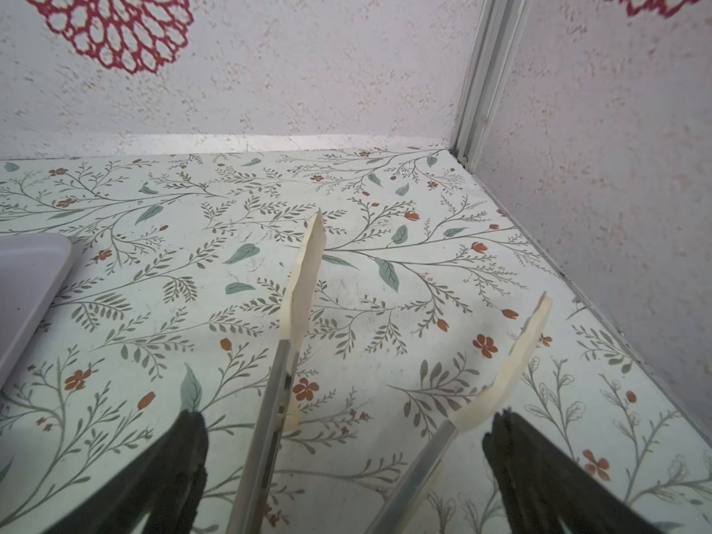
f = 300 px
Query: From the camera's point of view, which is nearer: the surface at column 468, row 123 or the surface at column 530, row 451?
[a] the surface at column 530, row 451
[b] the surface at column 468, row 123
Result: a
Query: What's the as-the-crow-flies distance from the surface at column 598, row 321 to the surface at column 340, row 491?
[a] 30.2 inches
[b] 16.3 inches
[c] 8.8 inches
[d] 4.8 inches
Result: c
Query: Need depth of the surface at column 449, row 384 from the camera.
[a] 35.7 inches
[b] 7.6 inches
[c] 16.5 inches
Result: b
